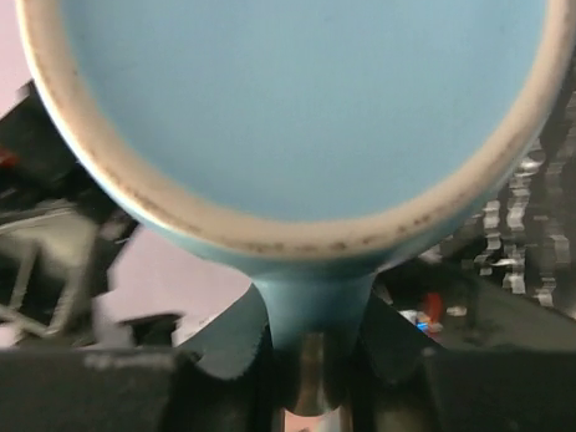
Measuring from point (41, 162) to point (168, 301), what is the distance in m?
0.578

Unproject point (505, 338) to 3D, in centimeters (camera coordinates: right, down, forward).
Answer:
(22.7, 12.7, 49.7)

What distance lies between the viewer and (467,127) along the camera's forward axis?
0.199 feet

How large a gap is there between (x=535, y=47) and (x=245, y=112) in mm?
39

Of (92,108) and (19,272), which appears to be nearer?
(92,108)

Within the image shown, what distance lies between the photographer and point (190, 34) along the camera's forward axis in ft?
0.205

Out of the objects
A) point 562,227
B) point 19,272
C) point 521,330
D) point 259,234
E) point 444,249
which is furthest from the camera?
point 444,249

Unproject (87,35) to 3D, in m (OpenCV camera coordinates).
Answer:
(-0.026, -0.023, 0.063)

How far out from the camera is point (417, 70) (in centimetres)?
6.1

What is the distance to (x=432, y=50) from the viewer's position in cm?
6.1

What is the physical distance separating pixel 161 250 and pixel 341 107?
783 millimetres

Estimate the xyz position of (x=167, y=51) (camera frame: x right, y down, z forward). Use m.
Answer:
(-0.015, -0.021, 0.063)

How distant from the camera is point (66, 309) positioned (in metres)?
0.236

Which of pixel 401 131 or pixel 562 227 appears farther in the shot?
pixel 562 227

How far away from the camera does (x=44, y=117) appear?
0.300 m

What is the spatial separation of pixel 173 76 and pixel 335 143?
22mm

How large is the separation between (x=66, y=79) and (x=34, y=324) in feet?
0.702

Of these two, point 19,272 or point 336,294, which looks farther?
point 19,272

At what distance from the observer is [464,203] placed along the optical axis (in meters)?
0.061

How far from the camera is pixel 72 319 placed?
0.242 meters

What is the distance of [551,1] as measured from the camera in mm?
62

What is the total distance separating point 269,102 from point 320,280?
2.5 cm

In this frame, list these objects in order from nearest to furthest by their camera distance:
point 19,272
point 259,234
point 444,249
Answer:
point 259,234, point 19,272, point 444,249
